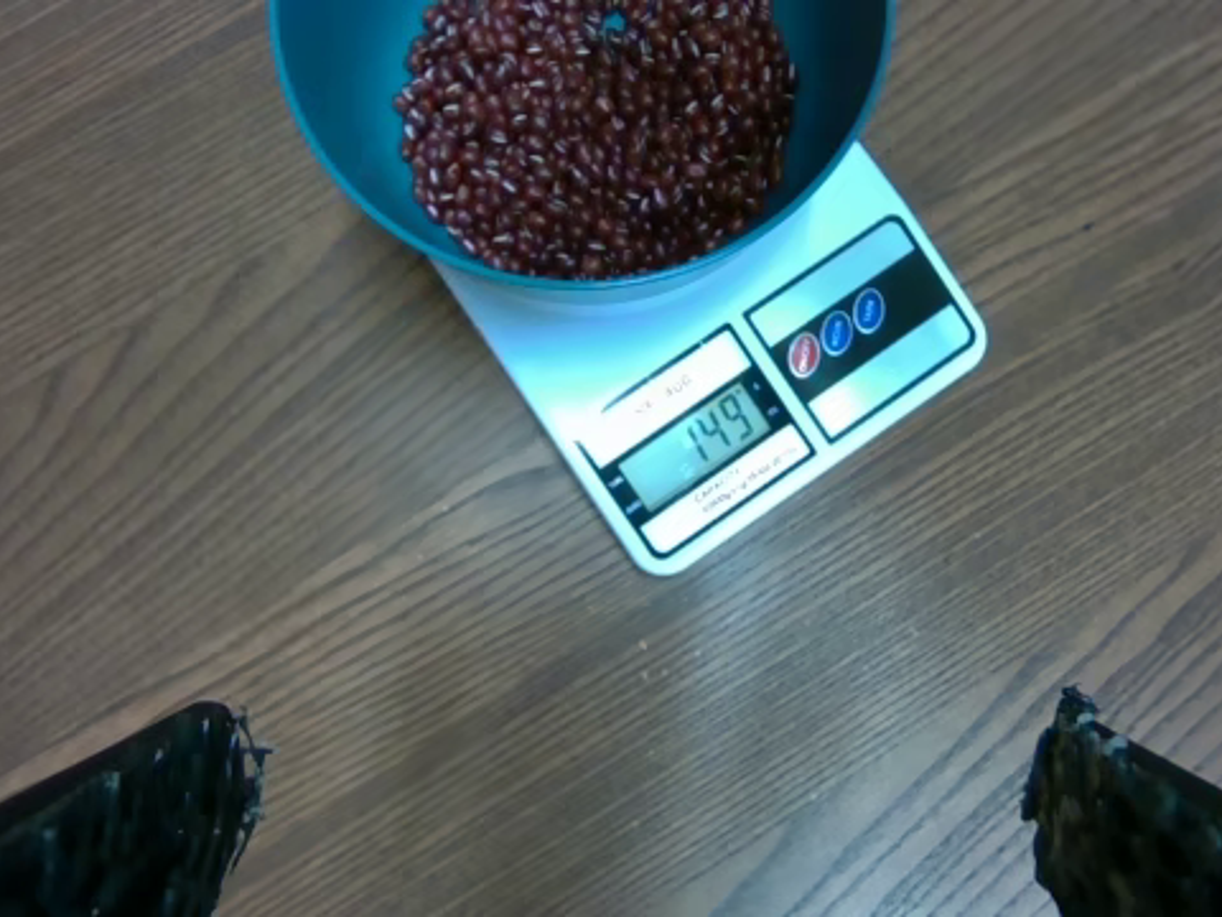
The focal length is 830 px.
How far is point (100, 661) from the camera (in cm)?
29.4
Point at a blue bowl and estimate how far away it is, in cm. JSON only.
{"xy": [344, 39], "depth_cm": 24.6}
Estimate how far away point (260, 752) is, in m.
0.291
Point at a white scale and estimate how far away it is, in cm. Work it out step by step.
Pixel: (706, 393)
Edges: (545, 430), (896, 194)
Apparent span = sqrt((896 - 545)^2 + (430 - 194)^2) = 423 px
Real span ≈ 15.2 cm
Distance = focal length * real span / apparent span = 830 * 15.2 / 423 = 29.8 cm
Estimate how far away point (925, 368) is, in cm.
29.6
